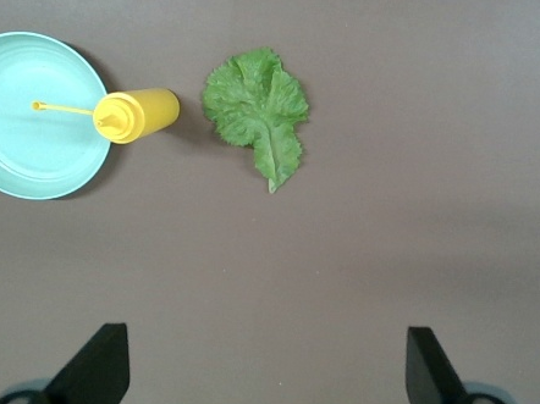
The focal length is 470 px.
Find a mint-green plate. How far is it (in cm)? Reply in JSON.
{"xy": [33, 154], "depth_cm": 58.3}
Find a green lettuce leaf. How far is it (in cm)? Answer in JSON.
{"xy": [255, 103], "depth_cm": 56.0}
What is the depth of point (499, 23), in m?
0.549
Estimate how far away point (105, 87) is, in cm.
57.0
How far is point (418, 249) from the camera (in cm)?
60.2
